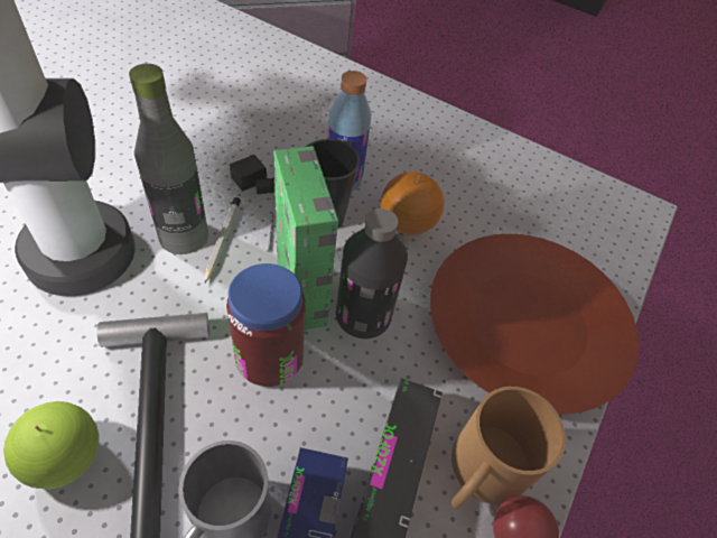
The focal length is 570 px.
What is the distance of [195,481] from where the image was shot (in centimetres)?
47.7

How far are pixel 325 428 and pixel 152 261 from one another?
0.289 meters

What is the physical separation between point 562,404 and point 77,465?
469mm

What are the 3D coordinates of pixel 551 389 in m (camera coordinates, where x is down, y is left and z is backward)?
(0.130, -0.209, -0.612)

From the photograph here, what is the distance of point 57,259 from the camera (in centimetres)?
61.9

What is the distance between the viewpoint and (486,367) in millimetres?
620

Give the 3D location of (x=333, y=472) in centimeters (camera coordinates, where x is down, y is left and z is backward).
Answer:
(18.2, 2.3, -50.8)

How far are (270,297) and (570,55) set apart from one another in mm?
2543

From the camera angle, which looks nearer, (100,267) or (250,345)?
(250,345)

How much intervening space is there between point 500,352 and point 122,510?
1.355 feet

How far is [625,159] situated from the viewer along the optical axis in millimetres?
2188

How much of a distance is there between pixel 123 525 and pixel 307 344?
24.3cm

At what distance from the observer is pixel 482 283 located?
0.697 metres

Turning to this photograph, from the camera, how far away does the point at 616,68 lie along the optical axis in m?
2.565

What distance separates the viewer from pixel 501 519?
0.497 m

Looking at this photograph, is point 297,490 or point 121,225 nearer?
point 297,490

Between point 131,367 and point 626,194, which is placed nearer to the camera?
point 131,367

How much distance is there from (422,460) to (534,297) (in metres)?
0.270

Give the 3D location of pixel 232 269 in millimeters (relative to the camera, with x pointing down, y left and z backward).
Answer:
(1, 151, -678)

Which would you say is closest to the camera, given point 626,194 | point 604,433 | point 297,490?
point 297,490

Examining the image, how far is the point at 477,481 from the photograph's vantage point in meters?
0.475

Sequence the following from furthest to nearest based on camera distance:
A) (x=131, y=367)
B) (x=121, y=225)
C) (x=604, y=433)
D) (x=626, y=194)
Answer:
(x=604, y=433) > (x=626, y=194) > (x=121, y=225) > (x=131, y=367)

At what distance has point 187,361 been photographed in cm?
60.2
